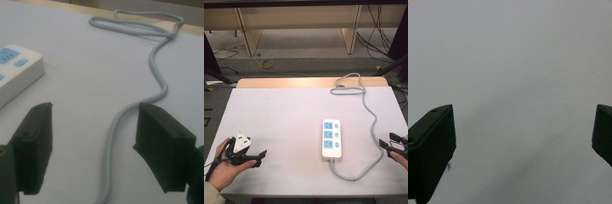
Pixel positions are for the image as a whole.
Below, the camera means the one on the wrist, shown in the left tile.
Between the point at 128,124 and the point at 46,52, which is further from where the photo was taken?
the point at 46,52

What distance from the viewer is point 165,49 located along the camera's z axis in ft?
1.139

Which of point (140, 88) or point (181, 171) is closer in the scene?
point (181, 171)

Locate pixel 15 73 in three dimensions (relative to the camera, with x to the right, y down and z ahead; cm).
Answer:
(-10.7, -3.5, 23.1)

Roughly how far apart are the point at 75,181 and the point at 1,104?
0.129 meters

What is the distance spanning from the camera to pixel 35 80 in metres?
0.266

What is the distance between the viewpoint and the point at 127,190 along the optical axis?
17.3cm

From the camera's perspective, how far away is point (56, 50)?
0.328 meters

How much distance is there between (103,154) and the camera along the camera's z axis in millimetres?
196

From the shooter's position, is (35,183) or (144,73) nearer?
(35,183)

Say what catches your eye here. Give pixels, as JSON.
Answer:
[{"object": "grey cable", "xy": [130, 108]}]

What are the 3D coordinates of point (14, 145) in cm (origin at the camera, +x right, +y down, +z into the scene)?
(-3.2, 1.6, 6.7)

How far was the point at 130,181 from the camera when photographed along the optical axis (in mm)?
179

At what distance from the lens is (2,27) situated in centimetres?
38.3

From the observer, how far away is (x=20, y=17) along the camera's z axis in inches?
16.57

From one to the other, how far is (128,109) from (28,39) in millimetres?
243

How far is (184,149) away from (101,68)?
0.236 m

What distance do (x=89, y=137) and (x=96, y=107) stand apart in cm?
4.6
